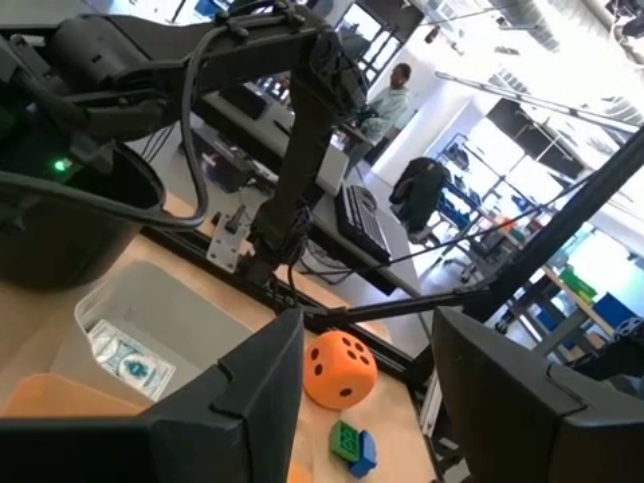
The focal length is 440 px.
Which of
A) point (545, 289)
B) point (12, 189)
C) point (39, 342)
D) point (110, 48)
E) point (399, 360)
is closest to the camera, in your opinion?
point (12, 189)

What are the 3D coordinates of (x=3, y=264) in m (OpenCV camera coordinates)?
(-0.302, 0.022, 0.410)

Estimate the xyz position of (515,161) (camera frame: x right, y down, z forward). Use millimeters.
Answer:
(2246, -924, 5010)

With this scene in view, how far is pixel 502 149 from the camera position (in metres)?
5.024

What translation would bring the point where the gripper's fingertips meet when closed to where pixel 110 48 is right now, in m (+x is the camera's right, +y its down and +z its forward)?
(-0.143, -0.140, 0.162)

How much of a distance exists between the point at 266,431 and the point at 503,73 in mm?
5683

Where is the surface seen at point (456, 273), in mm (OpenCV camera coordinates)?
(1654, 388, 5319)

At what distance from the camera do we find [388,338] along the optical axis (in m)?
0.903

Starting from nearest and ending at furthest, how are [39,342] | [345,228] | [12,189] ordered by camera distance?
[12,189]
[39,342]
[345,228]

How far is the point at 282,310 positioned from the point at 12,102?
0.532 metres

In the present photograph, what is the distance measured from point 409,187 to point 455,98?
1780 millimetres

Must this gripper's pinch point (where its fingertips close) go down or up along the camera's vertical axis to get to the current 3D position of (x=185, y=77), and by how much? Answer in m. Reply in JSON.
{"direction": "up", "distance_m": 0.130}

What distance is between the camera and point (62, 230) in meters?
0.390

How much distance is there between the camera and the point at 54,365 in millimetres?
378

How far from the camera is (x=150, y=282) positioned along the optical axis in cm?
47.2

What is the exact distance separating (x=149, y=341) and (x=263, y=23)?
1.125 feet

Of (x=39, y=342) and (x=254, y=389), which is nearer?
(x=254, y=389)

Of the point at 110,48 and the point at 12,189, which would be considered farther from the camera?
the point at 110,48

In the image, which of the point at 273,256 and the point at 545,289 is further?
the point at 545,289

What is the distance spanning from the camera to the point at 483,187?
5.076 m

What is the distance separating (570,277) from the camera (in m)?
4.181

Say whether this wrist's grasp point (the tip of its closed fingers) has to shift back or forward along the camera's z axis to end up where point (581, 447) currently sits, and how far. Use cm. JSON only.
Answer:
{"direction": "back", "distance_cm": 5.8}

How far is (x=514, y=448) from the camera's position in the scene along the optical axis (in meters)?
0.067

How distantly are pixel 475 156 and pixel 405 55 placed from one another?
1460 millimetres

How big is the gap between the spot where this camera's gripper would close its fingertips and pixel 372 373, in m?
0.517

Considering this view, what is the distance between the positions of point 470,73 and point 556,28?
1.097m

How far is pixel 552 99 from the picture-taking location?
481.7 centimetres
